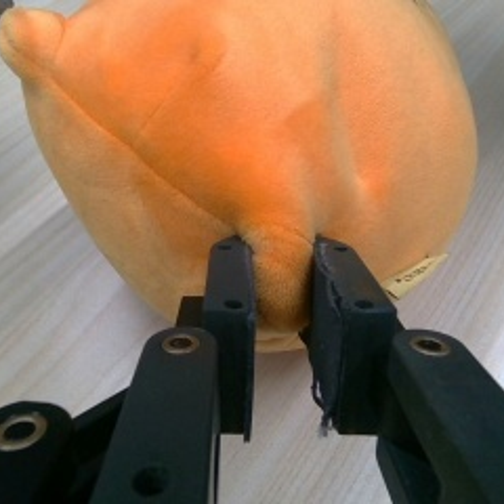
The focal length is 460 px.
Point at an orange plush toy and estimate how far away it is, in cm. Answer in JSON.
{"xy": [246, 135], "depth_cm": 9.2}
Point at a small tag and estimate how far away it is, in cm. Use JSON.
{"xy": [414, 274], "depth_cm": 13.0}
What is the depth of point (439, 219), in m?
0.12
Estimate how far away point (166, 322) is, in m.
0.18
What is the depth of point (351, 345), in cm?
7.3
